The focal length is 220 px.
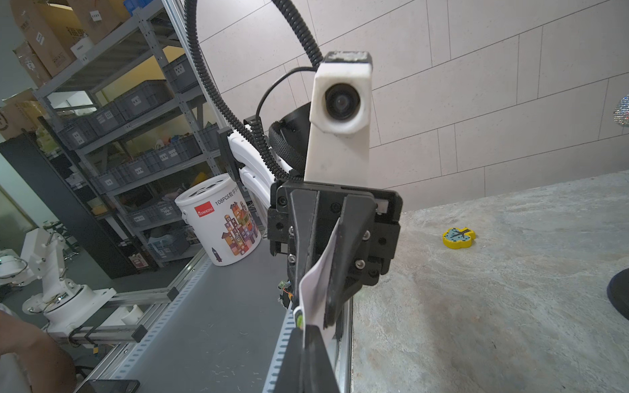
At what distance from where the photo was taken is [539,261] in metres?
0.38

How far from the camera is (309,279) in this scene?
105mm

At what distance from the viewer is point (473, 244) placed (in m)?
0.46

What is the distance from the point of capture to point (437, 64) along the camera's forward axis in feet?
1.78

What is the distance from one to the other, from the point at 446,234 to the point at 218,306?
0.55 metres

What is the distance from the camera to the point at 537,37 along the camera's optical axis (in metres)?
0.49

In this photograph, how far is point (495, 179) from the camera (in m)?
0.61

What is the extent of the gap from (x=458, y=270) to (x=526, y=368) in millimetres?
158

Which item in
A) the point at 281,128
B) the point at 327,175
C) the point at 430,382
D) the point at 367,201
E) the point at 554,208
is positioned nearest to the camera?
the point at 367,201

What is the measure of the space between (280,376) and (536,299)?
1.431 feet

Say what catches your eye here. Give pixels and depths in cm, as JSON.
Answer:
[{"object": "sheet", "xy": [318, 274], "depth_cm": 11.1}]

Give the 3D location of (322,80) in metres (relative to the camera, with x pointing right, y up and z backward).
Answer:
(0.005, 0.068, -0.146)

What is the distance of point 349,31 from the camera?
0.55 metres

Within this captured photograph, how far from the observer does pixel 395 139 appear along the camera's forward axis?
2.044 feet

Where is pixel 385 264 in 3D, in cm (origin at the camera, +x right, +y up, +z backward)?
(5.3, -4.8, -17.0)

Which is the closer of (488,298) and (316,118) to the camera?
(316,118)

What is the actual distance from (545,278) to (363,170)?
39.1 centimetres

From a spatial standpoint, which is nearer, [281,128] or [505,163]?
[281,128]
